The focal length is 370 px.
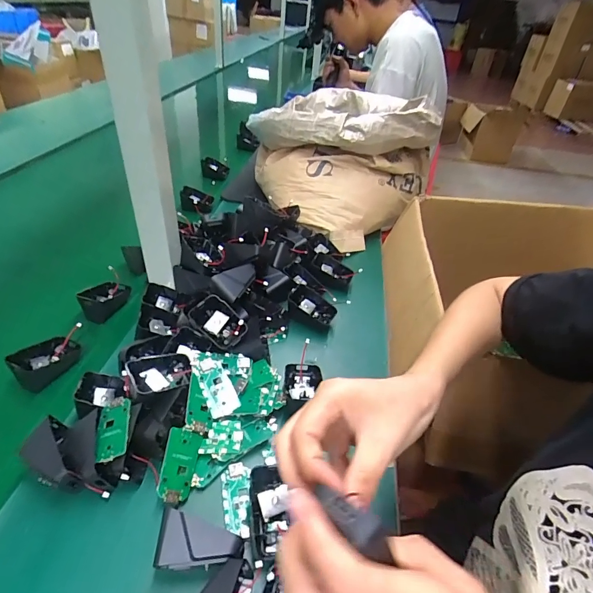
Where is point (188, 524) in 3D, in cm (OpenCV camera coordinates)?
(-8.5, 17.9, 29.3)

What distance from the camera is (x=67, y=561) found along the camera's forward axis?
0.310m

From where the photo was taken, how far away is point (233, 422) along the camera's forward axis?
0.388m

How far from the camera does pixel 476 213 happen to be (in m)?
0.675

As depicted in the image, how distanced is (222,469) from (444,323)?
25.9 cm

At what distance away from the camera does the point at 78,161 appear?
99.3cm

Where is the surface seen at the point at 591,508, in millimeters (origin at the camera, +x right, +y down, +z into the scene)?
(173, 125, 219)

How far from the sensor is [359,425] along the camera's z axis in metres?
0.237

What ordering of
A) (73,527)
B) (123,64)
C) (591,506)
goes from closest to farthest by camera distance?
(591,506)
(73,527)
(123,64)

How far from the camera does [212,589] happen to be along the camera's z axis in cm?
26.8

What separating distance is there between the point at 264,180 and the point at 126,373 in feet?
1.871

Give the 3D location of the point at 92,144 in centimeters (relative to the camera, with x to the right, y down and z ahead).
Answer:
(-54.4, -40.4, 99.4)

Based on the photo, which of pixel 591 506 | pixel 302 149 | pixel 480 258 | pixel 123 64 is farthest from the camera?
pixel 302 149

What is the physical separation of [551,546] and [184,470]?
0.289m

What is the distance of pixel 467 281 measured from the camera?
2.360ft

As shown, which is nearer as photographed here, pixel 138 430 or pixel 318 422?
pixel 318 422

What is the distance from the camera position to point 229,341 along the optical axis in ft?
1.474

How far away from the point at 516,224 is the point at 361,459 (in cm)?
61.2

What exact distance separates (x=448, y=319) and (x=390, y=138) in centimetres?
46.7

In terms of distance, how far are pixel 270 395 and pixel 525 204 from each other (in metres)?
0.565

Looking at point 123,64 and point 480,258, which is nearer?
point 123,64

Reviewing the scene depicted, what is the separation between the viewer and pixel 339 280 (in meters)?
0.604
